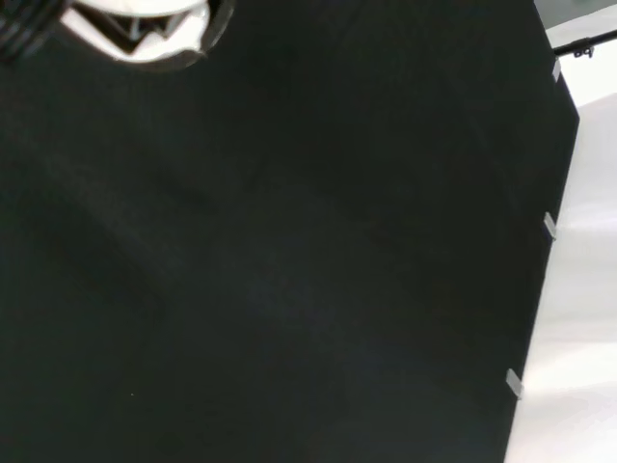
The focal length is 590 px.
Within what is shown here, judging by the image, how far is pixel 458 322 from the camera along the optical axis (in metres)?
0.66

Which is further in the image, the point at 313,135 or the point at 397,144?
the point at 397,144

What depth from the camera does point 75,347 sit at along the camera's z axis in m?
0.34

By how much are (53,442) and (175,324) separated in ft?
0.32

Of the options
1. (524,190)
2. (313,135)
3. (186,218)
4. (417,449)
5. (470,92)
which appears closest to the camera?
(186,218)

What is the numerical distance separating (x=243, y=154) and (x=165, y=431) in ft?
0.66

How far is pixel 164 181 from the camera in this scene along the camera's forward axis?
38.7 centimetres

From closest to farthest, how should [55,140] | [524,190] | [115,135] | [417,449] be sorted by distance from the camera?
1. [55,140]
2. [115,135]
3. [417,449]
4. [524,190]

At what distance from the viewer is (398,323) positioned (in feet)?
1.89

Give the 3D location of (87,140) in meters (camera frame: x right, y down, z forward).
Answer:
(-0.132, -0.054, 0.350)

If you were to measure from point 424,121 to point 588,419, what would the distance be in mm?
401

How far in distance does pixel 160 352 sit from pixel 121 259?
2.55 inches

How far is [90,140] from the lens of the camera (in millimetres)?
351

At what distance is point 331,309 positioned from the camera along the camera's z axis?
503 mm

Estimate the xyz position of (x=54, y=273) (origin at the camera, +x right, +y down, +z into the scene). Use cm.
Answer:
(-14.3, 2.3, 33.0)

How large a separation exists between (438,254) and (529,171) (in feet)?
0.95

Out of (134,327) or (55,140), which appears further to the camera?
(134,327)

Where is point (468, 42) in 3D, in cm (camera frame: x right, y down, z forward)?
(19.3, -23.3, 73.0)

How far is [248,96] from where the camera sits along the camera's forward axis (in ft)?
1.47

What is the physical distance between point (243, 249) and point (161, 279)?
0.07 meters

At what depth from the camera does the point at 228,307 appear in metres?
0.42

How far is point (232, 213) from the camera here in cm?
42.9

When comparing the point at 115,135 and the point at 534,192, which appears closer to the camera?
the point at 115,135
